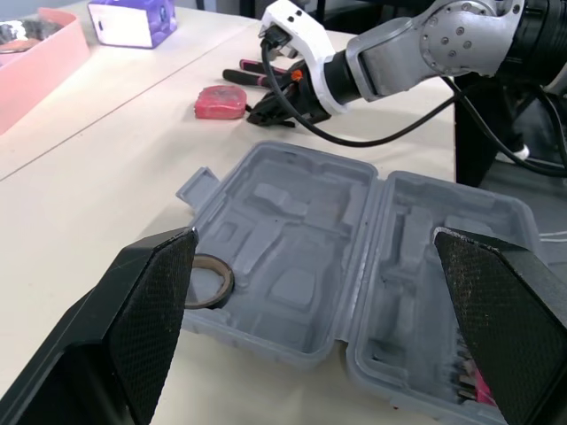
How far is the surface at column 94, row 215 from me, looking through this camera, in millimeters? Looks like 283mm.
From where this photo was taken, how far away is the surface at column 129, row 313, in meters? 0.062m or so.
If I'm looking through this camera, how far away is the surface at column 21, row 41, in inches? Roughly 19.8in from the viewpoint.
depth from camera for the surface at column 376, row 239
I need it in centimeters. Its depth is about 25.9cm.
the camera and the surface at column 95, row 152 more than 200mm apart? Yep.
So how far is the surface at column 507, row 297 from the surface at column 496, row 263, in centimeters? About 0.7cm, straight-line.
